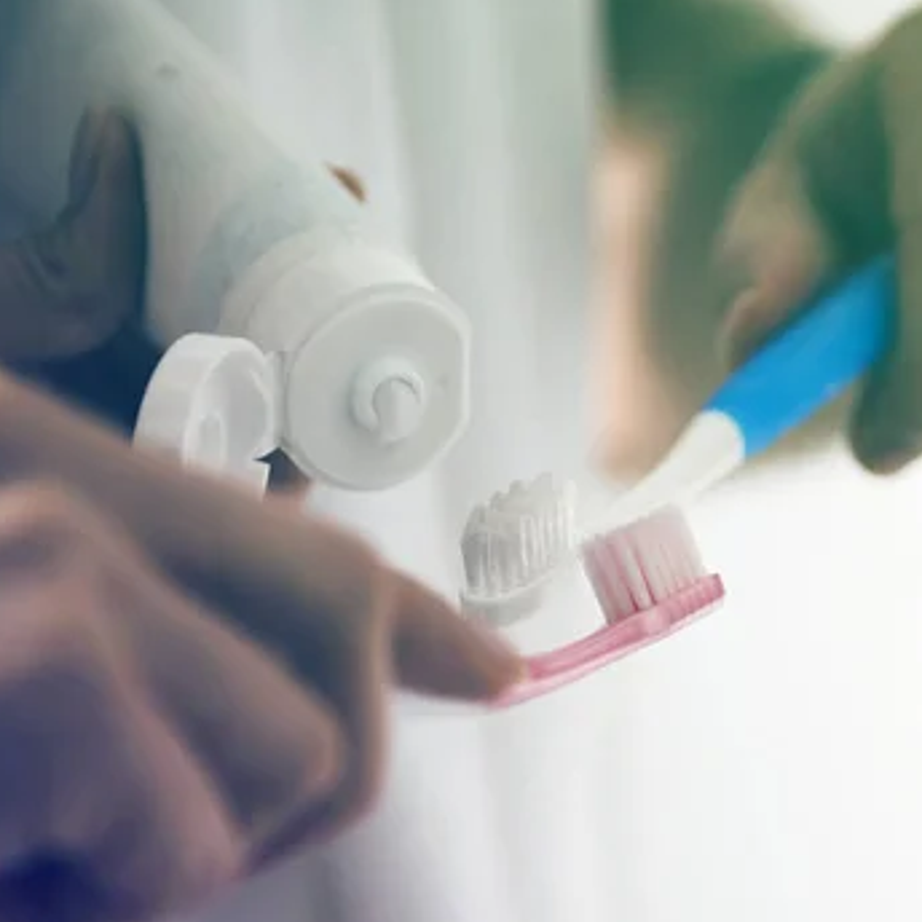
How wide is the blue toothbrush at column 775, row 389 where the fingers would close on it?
1.5 cm.
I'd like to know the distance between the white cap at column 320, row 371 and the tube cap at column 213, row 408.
1.9 cm.
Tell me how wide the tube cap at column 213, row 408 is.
2.7 cm.
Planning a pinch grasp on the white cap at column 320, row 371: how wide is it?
4.1 cm.
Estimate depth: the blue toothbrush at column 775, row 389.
37.3 cm.
